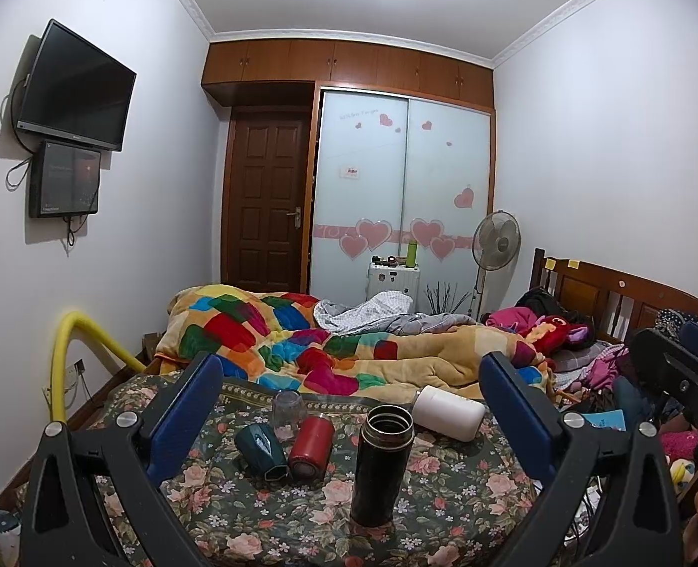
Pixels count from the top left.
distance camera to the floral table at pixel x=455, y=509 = 36 centimetres.
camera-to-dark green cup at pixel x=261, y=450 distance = 42 centimetres.
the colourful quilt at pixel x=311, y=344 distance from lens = 106 centimetres.
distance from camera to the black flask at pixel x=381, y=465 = 30 centimetres.
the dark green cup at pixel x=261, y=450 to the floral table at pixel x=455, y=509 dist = 32 centimetres.
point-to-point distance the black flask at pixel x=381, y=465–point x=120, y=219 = 175 centimetres.
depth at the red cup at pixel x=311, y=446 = 44 centimetres.
